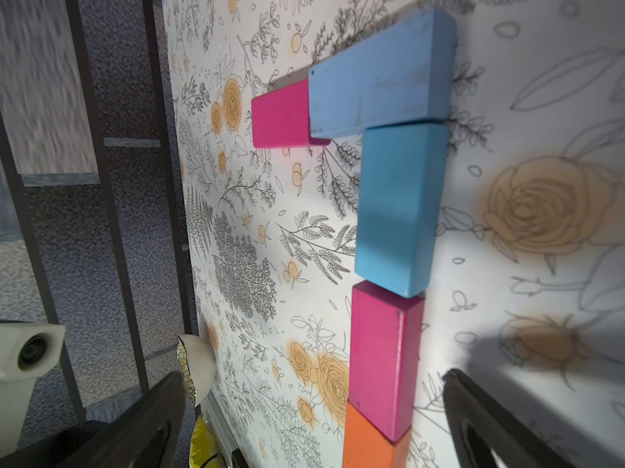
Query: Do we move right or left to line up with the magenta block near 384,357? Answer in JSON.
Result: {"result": "right"}
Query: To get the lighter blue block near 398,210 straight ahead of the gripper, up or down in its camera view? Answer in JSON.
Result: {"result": "up"}
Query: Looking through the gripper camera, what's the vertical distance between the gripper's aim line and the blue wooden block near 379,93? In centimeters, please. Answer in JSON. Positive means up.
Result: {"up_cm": 8.8}
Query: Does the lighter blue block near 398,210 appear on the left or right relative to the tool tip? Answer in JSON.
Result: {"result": "right"}
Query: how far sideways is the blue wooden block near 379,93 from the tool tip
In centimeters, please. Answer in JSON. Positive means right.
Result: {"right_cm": 2.4}
